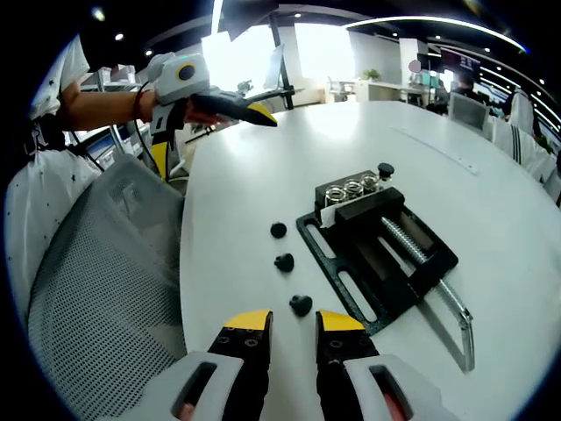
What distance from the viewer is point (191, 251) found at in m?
0.221

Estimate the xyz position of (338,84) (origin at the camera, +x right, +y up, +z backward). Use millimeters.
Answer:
(1121, 3160, -3279)

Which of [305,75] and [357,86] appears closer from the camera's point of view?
[357,86]

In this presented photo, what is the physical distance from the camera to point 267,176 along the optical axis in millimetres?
321

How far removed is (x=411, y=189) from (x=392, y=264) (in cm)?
16.8

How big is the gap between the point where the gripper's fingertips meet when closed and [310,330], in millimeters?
33

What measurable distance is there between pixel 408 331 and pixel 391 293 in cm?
4.4

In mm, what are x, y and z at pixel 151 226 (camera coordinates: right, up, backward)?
(-223, -6, -240)

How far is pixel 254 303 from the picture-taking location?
0.162m

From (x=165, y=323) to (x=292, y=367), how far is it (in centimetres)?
14.8

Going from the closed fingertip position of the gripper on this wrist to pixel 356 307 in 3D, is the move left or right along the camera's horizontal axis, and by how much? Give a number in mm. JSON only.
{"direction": "right", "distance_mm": 52}

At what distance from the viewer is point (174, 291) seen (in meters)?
0.199

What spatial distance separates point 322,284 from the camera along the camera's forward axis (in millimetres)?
167

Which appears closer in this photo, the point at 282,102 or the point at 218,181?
the point at 218,181

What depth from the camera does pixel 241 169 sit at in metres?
0.360

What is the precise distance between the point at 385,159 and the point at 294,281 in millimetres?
294

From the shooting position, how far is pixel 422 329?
0.371ft

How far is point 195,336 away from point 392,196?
0.244 meters

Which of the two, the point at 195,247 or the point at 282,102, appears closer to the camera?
the point at 195,247

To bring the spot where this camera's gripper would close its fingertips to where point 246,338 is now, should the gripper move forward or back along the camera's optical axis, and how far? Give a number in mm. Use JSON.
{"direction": "back", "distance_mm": 50}

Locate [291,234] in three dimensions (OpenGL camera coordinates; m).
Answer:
(0.002, -0.013, -0.217)

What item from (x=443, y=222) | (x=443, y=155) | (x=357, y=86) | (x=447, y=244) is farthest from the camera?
(x=357, y=86)

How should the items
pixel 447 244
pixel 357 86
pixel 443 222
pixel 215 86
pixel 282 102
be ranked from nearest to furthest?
pixel 447 244, pixel 443 222, pixel 215 86, pixel 282 102, pixel 357 86

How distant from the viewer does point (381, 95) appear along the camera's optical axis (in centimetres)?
279.8

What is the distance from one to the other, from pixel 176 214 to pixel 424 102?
4.409 m

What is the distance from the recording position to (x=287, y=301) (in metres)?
0.160

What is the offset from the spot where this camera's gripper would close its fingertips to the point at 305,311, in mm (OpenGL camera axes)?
(9, -12, -18)
